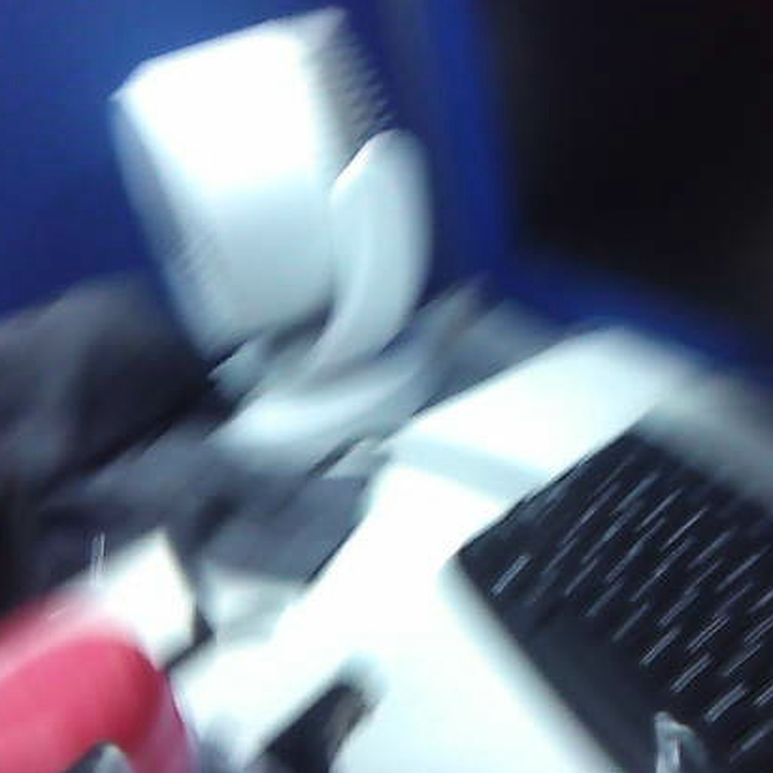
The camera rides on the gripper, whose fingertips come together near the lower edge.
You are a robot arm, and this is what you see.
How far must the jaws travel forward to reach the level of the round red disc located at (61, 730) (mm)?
The approach depth from the fingertips to the round red disc located at (61, 730) is about 21 mm.
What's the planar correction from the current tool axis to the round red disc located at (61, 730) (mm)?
The sideways and vertical offset from the gripper's axis to the round red disc located at (61, 730) is 52 mm to the left and 24 mm down.
